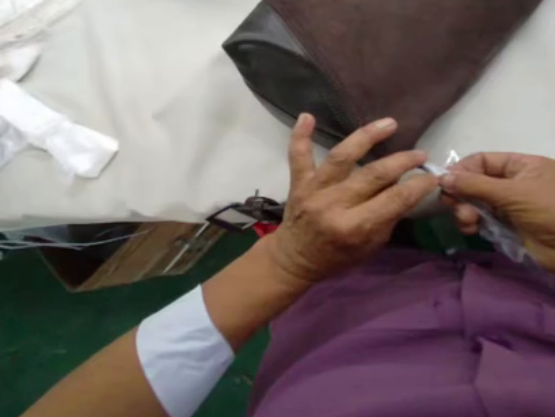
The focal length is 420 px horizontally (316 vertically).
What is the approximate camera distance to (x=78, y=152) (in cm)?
50.1

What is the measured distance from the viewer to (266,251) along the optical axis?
0.332 meters

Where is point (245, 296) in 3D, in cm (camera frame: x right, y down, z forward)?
(-2.1, 7.0, 31.5)

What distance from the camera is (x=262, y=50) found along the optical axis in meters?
0.299

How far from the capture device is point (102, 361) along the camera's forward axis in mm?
324

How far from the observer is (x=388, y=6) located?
27.6 cm

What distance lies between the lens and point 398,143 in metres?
0.296

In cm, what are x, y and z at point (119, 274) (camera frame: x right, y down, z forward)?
(-35.9, 18.1, 107.4)

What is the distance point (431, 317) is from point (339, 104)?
0.184 metres

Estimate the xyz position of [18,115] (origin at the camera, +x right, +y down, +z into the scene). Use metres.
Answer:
(-0.349, -0.163, 0.551)

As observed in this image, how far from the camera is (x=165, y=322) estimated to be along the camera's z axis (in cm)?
32.8

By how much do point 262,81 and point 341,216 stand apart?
0.520 feet

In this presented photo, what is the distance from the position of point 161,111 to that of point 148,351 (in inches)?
12.29

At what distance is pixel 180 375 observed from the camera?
1.035 feet

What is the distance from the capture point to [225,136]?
44.5 centimetres
